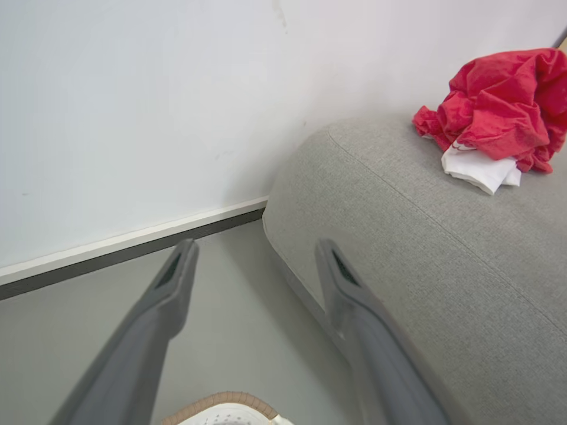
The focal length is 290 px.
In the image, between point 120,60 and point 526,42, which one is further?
point 526,42

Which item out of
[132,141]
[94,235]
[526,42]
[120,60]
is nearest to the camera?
[120,60]

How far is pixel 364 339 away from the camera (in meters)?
0.072

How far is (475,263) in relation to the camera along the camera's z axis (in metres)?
0.324

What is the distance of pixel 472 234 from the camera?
33.9 cm

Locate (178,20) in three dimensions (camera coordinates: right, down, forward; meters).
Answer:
(-0.124, -0.229, 0.335)

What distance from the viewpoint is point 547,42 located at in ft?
3.743

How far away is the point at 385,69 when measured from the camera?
655mm

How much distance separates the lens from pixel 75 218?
0.410m

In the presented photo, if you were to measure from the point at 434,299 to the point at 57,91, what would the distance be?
0.483 metres

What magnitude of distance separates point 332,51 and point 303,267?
0.379 m

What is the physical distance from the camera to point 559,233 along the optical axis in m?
0.348

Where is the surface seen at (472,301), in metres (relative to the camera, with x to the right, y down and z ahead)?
(0.196, 0.093, 0.316)

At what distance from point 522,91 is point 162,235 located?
0.577 metres

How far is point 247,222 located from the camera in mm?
709

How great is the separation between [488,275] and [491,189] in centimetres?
11.0

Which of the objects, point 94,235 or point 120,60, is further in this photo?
point 94,235

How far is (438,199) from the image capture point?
1.197 feet

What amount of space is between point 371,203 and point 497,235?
135mm

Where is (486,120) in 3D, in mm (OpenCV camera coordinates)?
(233, -106, 359)

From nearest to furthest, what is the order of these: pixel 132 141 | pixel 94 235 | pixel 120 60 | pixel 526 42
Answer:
pixel 120 60, pixel 132 141, pixel 94 235, pixel 526 42

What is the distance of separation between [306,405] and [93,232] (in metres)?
0.449
